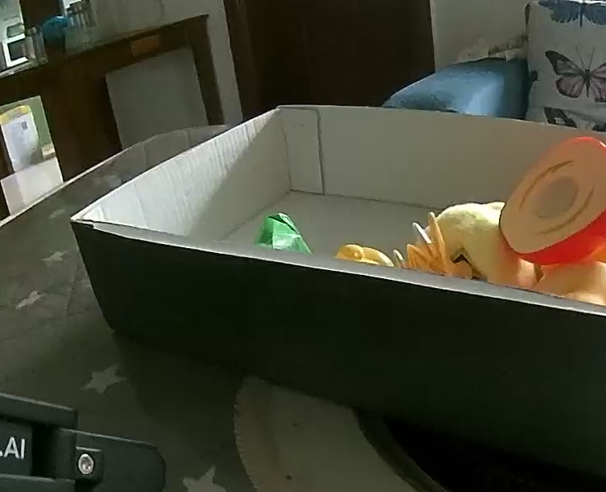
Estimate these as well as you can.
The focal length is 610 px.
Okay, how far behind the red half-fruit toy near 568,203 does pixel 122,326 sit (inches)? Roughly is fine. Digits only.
4
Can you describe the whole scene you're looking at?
A black-sided box with a pale interior sits on a grey cloth patterned with stars, and it holds several colourful items, including a green one, some yellow ones and a red-rimmed piece like a halved fruit. Behind it are wooden furniture, something blue and a cushion with butterflies on it. Part of a black gripper shows at the lower left.
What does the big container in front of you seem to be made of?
It seems to be made of cardboard.
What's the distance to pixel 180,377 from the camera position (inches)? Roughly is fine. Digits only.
11
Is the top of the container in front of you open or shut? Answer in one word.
Open
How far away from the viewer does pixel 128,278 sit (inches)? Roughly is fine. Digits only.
11
